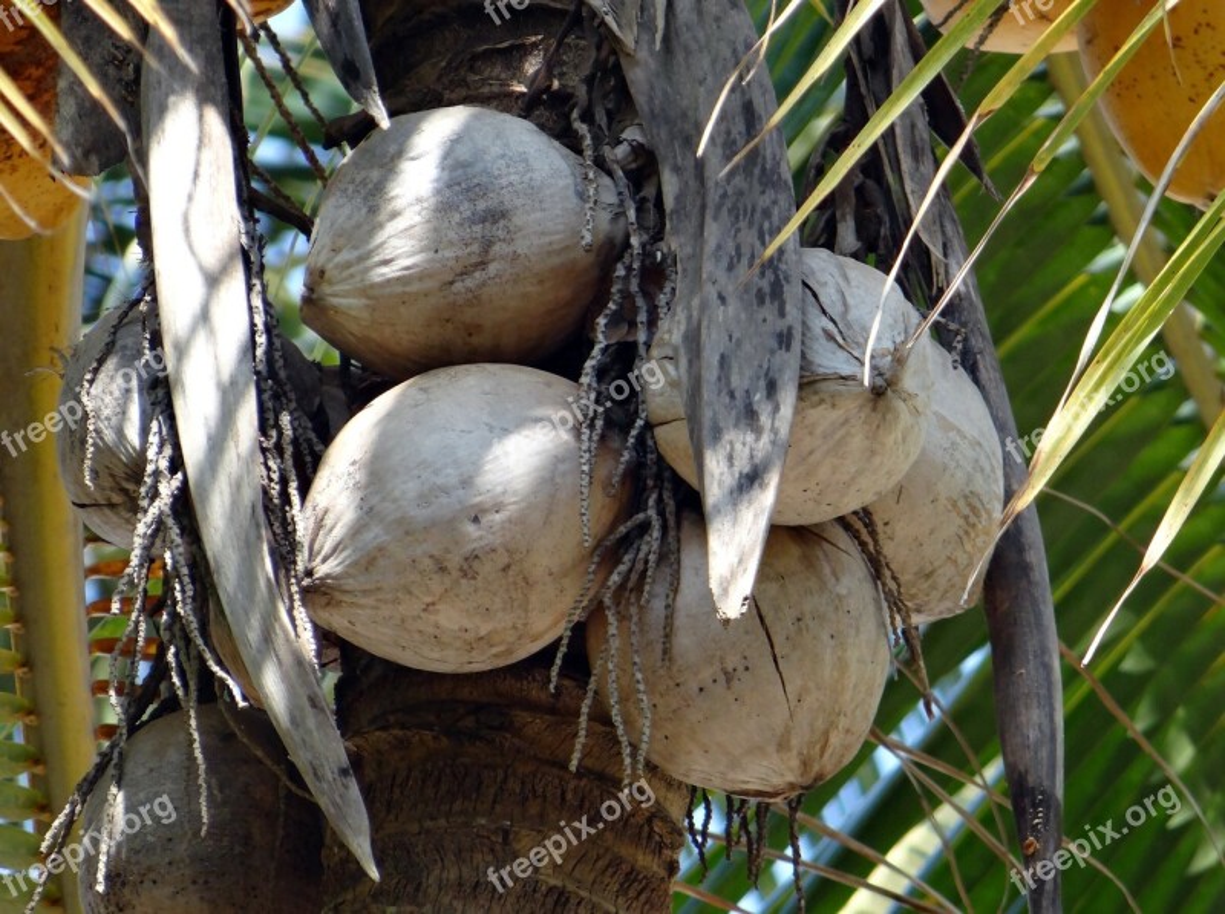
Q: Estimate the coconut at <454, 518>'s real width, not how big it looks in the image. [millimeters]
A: 189 mm
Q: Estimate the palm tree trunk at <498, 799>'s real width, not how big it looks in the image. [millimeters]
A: 234 mm
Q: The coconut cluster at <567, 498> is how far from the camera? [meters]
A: 1.707 m
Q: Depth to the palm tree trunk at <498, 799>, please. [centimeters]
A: 176.4 cm
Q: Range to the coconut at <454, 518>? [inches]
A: 66.1 in
